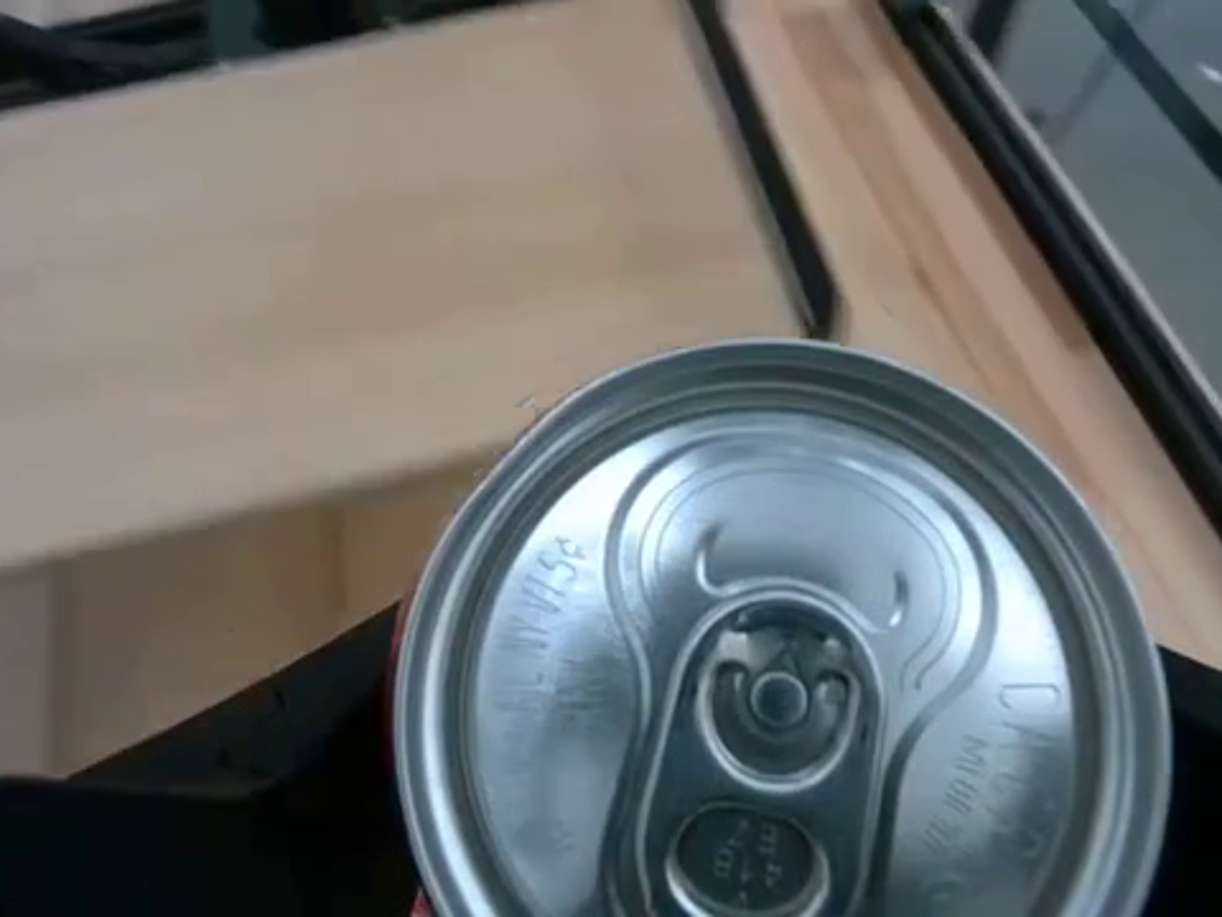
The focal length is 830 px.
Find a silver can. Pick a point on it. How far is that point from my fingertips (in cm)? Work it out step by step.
Where the fingertips would meet: pixel (727, 604), depth ≈ 10.9 cm
Silver can: pixel (785, 691), depth ≈ 7.1 cm
Forward = object depth - fingertip depth = 7.1 - 10.9 = -3.8 cm
Right of the fingertips ≈ 0.1 cm
Down from the fingertips ≈ 0.1 cm
Straight-line distance = √(forward² + right² + down²) = √((-3.8)² + 0.1² + 0.1²) = 3.8 cm
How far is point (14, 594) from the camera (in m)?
0.387
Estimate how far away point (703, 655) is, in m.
0.072
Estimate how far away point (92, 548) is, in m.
0.244
